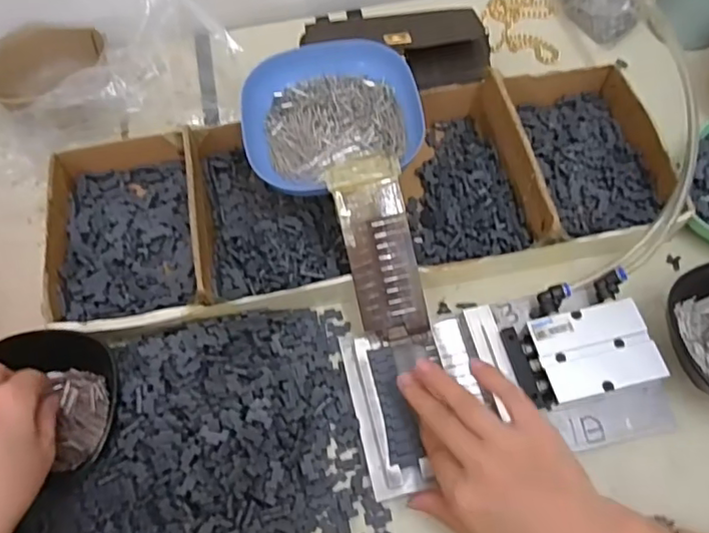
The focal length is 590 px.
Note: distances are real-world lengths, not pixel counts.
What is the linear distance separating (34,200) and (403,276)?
1.123ft

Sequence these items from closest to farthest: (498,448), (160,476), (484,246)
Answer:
(498,448)
(160,476)
(484,246)

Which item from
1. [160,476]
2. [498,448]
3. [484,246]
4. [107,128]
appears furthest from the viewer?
[107,128]

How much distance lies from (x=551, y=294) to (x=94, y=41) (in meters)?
0.476

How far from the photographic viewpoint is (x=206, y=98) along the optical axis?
1.885 ft

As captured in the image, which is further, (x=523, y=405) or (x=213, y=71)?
(x=213, y=71)

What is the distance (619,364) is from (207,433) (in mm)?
290

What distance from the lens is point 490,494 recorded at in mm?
330

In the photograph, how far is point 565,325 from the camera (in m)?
0.427

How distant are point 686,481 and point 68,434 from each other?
44.1 cm

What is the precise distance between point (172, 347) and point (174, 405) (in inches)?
1.77

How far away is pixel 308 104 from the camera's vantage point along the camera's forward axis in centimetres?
49.8

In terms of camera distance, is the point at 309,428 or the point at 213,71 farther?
the point at 213,71

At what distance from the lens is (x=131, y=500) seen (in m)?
0.384

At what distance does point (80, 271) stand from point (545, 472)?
0.373m

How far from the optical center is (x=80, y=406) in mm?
427

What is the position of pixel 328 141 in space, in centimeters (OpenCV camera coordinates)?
(-2.1, -10.3, 48.5)

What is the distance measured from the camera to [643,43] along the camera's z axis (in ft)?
1.899

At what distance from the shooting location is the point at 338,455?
16.65 inches

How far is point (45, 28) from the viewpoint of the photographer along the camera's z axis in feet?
1.788

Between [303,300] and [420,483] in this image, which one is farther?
[303,300]

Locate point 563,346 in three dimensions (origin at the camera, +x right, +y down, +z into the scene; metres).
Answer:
(0.150, 0.057, 0.421)

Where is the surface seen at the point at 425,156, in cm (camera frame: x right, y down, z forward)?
(6.4, -10.0, 53.4)
